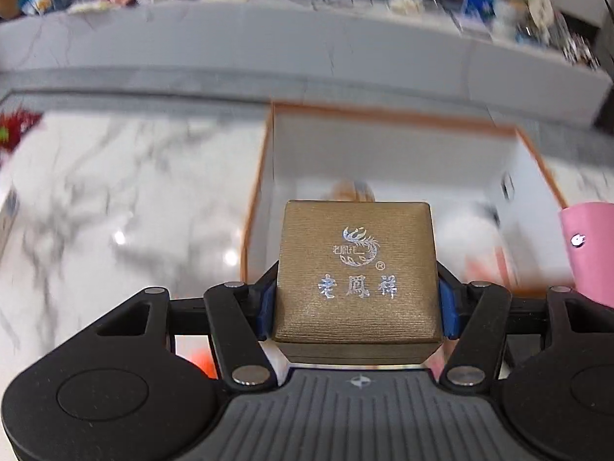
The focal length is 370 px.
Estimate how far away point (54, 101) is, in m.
1.155
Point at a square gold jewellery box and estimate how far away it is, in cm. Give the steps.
Location: (356, 284)
Opposite edges: (276, 282), (437, 284)
Apparent span = √((437 - 276)² + (284 - 282)²) = 161 px
True span ≈ 5.3 cm
Distance from the camera = focal length · true span / apparent span = 370 · 5.3 / 161 = 12.2 cm
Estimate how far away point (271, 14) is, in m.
1.271
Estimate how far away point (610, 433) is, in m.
0.038
